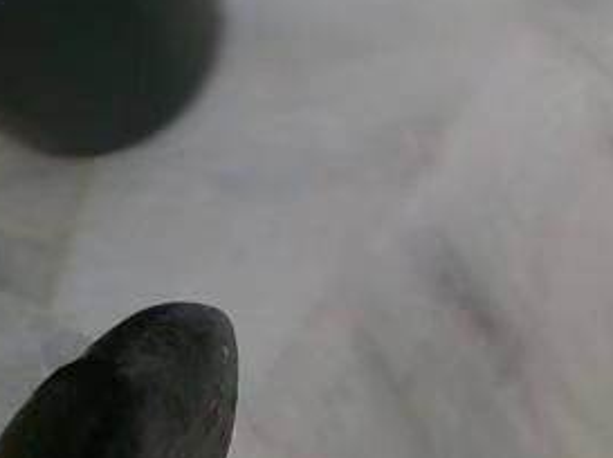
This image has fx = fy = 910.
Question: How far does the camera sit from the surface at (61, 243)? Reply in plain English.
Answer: Measured from the camera, the surface at (61, 243) is 76.4 cm away.

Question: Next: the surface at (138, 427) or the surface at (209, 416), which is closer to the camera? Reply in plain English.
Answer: Between the surface at (138, 427) and the surface at (209, 416), the lens is nearest to the surface at (138, 427).

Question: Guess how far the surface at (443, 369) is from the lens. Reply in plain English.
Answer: The surface at (443, 369) lies at roughly 68.0 cm from the camera.

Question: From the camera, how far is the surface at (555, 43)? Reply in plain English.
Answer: Looking through the camera, the surface at (555, 43) is about 73.6 cm away.

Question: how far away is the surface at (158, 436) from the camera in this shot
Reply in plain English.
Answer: The distance between the lens and the surface at (158, 436) is 7.6 cm.

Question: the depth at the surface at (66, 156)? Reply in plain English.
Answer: The range from the camera to the surface at (66, 156) is 77.2 cm.

